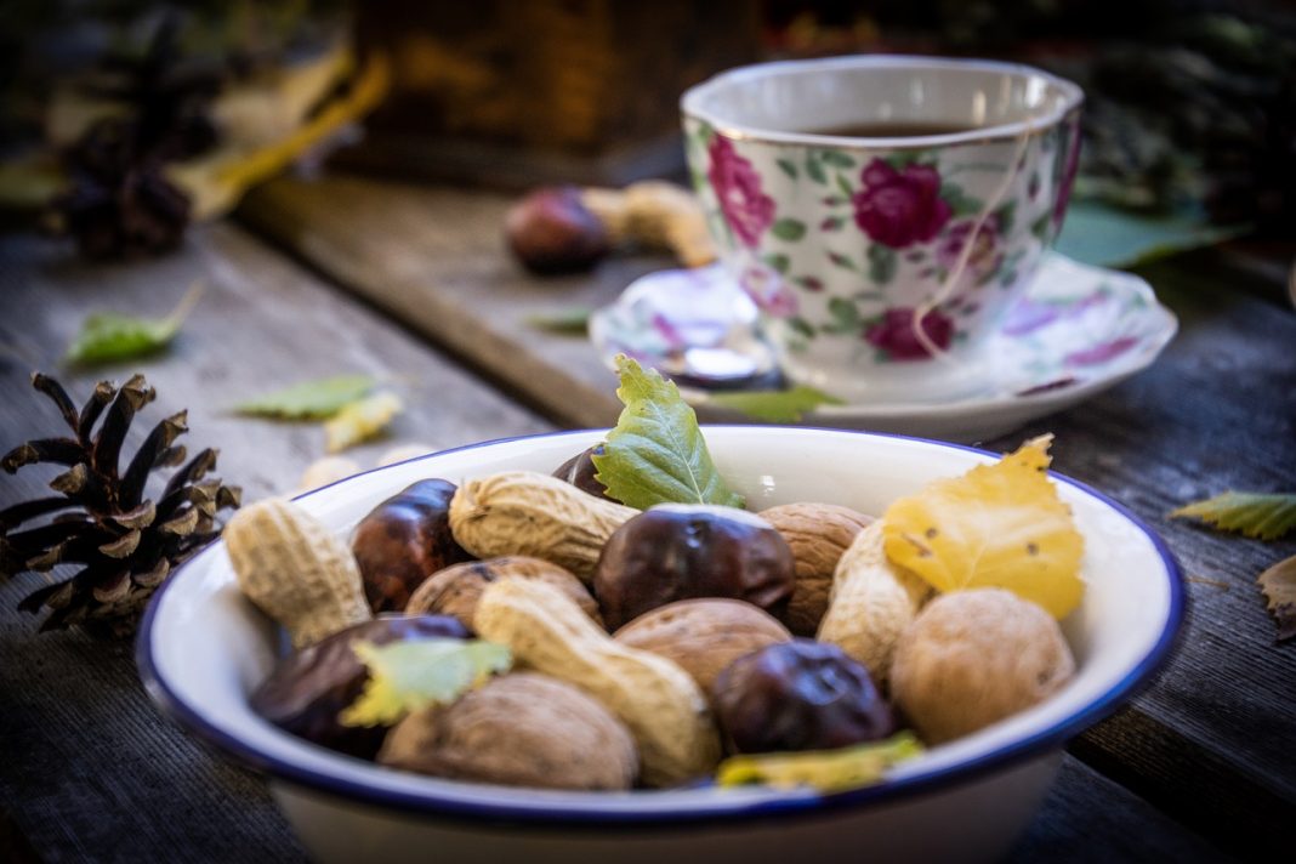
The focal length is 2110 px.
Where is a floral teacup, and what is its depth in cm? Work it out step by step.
Location: (884, 208)
Opposite edges: (705, 208), (1063, 211)
Span in pixels = sqrt((1063 - 705)^2 + (211 - 208)^2) = 358 px
Real span ≈ 8.7 cm
Depth = focal length * real span / span in pixels = 2110 * 8.7 / 358 = 51.3 cm
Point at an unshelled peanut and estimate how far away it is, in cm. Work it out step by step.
Location: (606, 675)
Opposite edges: (489, 587), (717, 761)
Span in pixels = sqrt((717 - 489)^2 + (761 - 587)^2) = 287 px
Real span ≈ 4.6 cm
Depth = focal length * real span / span in pixels = 2110 * 4.6 / 287 = 33.8 cm
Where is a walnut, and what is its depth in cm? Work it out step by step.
Location: (518, 737)
Opposite edges: (388, 734), (632, 743)
Span in pixels = sqrt((632 - 388)^2 + (743 - 734)^2) = 244 px
Real span ≈ 3.7 cm
Depth = focal length * real span / span in pixels = 2110 * 3.7 / 244 = 32.0 cm
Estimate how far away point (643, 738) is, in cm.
33.3
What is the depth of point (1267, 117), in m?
0.63
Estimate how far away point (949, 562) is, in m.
0.36
